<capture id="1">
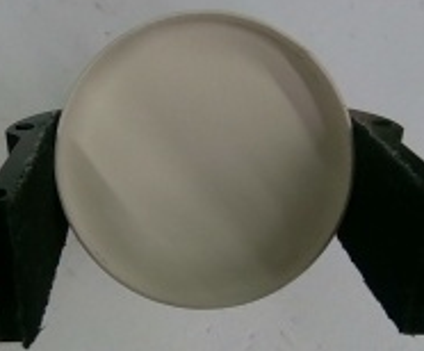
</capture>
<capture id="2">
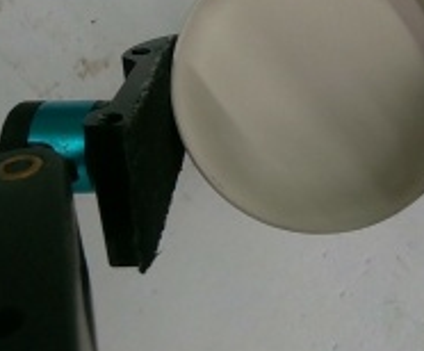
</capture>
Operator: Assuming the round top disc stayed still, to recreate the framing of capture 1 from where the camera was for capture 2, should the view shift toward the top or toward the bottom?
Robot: toward the top
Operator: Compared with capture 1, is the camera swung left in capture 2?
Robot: yes
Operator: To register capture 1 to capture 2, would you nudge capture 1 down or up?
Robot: up
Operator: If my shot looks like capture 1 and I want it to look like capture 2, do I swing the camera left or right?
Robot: left
